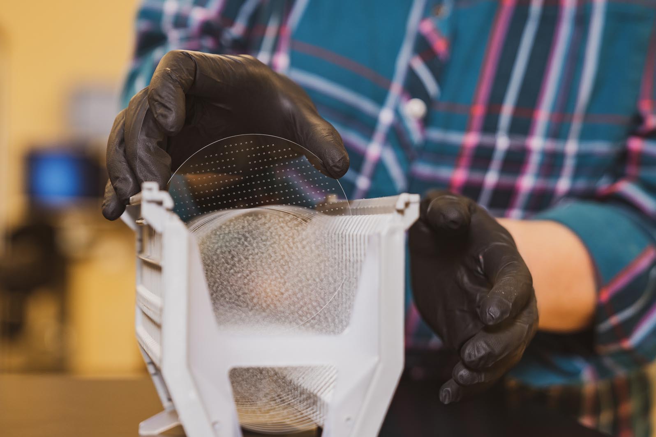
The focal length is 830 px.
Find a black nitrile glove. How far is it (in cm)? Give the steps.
Position in the image: (206, 119)
Opposite edges: (108, 141), (311, 102)
Apparent span = √((311 − 108)² + (141 − 102)²) = 207 px
Actual span ≈ 11.5 cm
Depth = focal length × actual span ÷ apparent span = 830 × 11.5 ÷ 207 = 46.1 cm
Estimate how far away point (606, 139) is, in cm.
70.0
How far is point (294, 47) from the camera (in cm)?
70.5
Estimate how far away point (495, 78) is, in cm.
70.1
